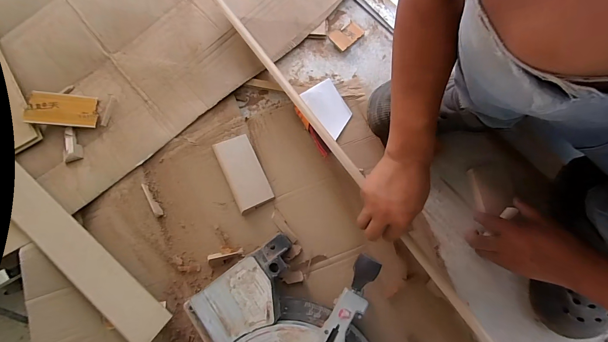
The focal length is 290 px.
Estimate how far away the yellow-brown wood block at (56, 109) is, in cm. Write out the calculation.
Edge pixels: (23, 110), (98, 116)
Real size ≈ 14.3 cm
Size in pixels = √((98 - 23)² + (116 - 110)²) = 75 px
Depth = focal length × real size / size in pixels = 290 × 14.3 / 75 = 55.3 cm
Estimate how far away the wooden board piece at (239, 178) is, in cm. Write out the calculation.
Edge pixels: (229, 139), (258, 205)
Real size ≈ 13.7 cm
Size in pixels = √((258 - 229)² + (205 - 139)²) = 72 px
Depth = focal length × real size / size in pixels = 290 × 13.7 / 72 = 55.2 cm
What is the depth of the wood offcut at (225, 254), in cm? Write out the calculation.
Edge pixels: (207, 258), (243, 250)
Real size ≈ 6.7 cm
Size in pixels = √((243 - 207)² + (258 - 250)²) = 37 px
Depth = focal length × real size / size in pixels = 290 × 6.7 / 37 = 52.5 cm
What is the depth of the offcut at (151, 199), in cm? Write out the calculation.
Edge pixels: (143, 183), (160, 217)
Real size ≈ 7.1 cm
Size in pixels = √((160 - 143)² + (217 - 183)²) = 38 px
Depth = focal length × real size / size in pixels = 290 × 7.1 / 38 = 54.2 cm
